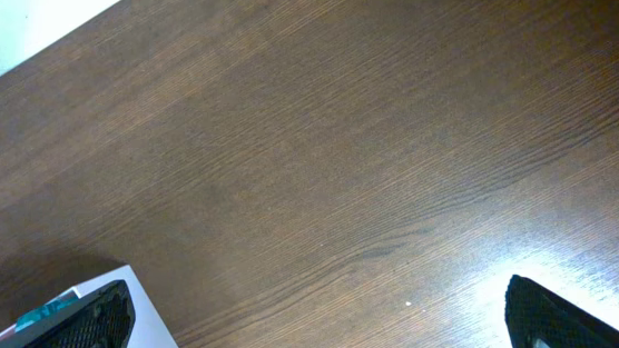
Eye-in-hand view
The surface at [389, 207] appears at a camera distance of forty-one centimetres.
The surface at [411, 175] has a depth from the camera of forty centimetres.
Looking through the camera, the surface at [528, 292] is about eight centimetres away.
